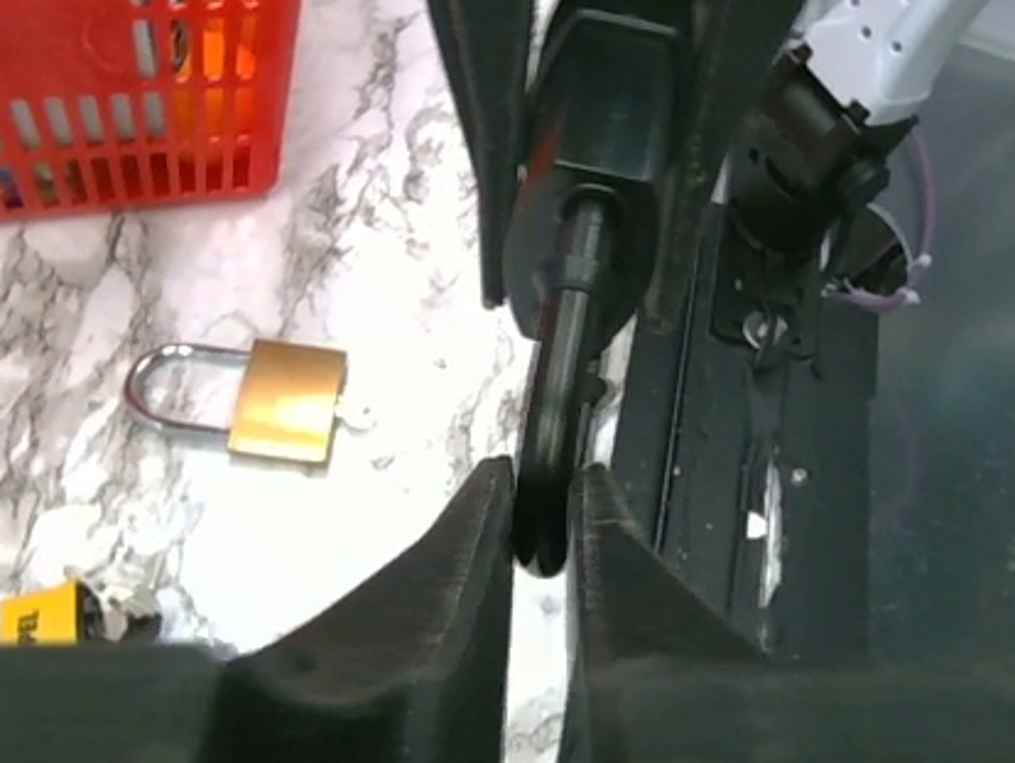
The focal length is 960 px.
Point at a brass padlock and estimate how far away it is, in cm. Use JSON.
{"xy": [290, 408], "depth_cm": 50.8}
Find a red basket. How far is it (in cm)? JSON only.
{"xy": [18, 47], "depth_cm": 41.8}
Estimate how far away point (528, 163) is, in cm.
16.9
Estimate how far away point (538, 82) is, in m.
0.18
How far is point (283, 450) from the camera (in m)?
0.50
